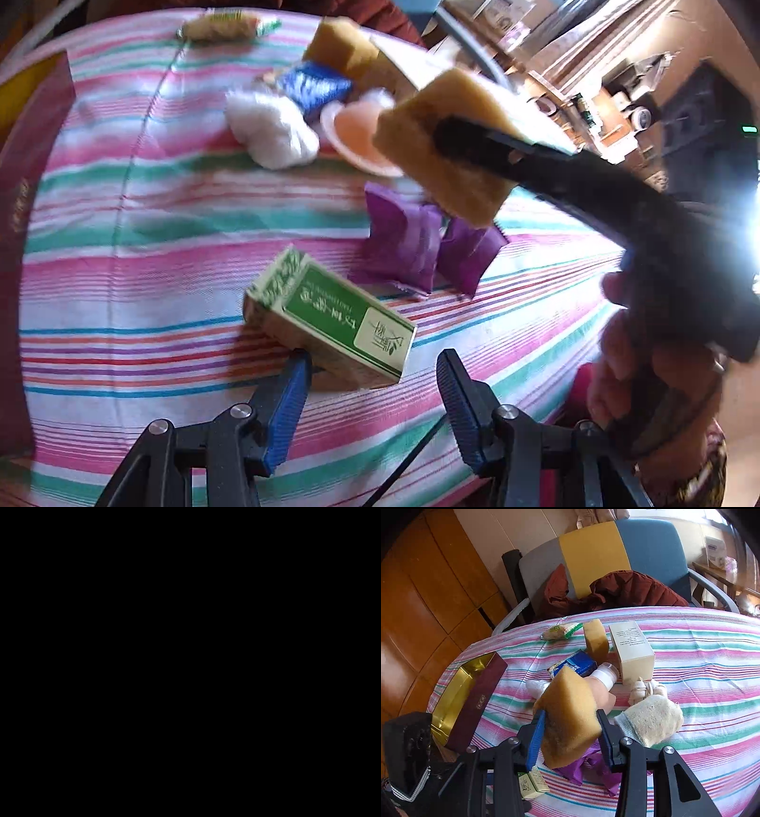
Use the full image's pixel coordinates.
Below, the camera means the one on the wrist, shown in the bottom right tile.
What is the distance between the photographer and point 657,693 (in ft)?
0.522

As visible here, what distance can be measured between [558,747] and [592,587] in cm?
57.9

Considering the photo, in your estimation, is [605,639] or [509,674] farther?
[509,674]

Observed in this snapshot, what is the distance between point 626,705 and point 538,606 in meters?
1.038

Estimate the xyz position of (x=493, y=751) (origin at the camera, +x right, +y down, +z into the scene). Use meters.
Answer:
(-0.043, 0.044, 0.066)

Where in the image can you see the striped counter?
(700, 675)

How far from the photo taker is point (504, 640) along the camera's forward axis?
1.674 feet

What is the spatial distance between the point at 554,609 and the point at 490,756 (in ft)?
2.328

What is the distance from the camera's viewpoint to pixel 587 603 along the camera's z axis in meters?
0.616

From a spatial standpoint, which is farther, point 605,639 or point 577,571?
point 577,571

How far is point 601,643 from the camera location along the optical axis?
0.746 ft

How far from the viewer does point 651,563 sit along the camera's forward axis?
0.533 metres

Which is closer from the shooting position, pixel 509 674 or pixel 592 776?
pixel 592 776

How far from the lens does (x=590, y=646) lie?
0.237 meters

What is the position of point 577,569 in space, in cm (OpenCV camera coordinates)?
(4.9, -64.2, 72.2)

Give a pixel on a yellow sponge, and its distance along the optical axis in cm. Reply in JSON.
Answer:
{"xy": [571, 717], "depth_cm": 9.3}

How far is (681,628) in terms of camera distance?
0.237 metres

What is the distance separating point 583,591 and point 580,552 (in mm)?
269

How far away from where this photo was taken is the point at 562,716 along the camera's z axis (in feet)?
0.323
